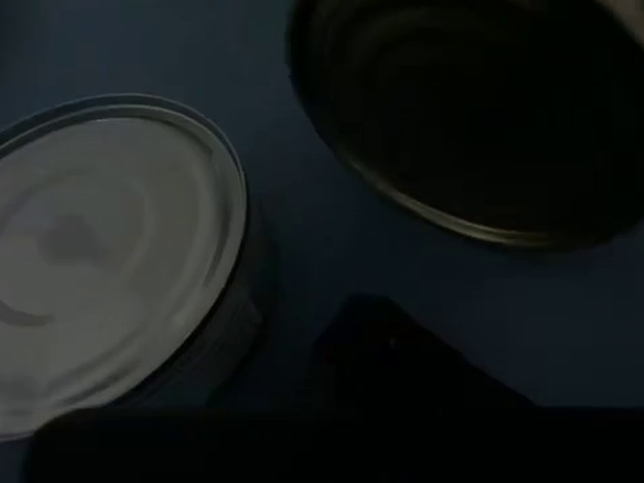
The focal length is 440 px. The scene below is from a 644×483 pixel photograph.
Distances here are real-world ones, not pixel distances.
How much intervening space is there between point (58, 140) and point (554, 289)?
0.411 ft

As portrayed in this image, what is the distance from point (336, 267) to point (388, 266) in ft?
0.043

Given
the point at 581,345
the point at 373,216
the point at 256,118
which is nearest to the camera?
the point at 581,345

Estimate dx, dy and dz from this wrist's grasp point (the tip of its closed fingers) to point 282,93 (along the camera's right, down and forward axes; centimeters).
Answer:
(-2.7, -7.1, 4.1)

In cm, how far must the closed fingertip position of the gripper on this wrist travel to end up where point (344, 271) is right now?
1.5

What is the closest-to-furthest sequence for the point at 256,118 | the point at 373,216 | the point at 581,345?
the point at 581,345 < the point at 373,216 < the point at 256,118

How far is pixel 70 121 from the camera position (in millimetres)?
112

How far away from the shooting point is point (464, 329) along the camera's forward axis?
0.097 m

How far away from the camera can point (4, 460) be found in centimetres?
10.3

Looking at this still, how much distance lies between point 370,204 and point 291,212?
2.2cm

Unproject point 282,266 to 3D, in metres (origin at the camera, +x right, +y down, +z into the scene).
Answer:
(-0.010, 0.006, 0.112)

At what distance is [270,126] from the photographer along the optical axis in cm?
14.3

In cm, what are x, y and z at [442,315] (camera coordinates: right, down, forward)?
(2.8, 1.7, 9.9)

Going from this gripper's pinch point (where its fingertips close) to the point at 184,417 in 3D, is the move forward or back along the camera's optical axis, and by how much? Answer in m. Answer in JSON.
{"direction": "back", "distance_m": 0.073}

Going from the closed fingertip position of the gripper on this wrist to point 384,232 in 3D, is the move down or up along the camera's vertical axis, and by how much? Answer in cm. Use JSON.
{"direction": "up", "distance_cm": 2.2}

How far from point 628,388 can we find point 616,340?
0.010 m

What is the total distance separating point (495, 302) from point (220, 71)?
0.409 feet

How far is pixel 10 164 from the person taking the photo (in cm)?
10.9

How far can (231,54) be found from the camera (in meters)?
0.164

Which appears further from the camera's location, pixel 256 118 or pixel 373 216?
pixel 256 118

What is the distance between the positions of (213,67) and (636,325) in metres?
0.153

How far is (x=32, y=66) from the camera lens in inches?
7.00

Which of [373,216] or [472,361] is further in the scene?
[373,216]

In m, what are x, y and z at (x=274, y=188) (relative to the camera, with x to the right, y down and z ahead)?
(-0.014, -0.015, 0.126)

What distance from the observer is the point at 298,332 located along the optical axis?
0.104m

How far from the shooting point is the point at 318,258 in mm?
112
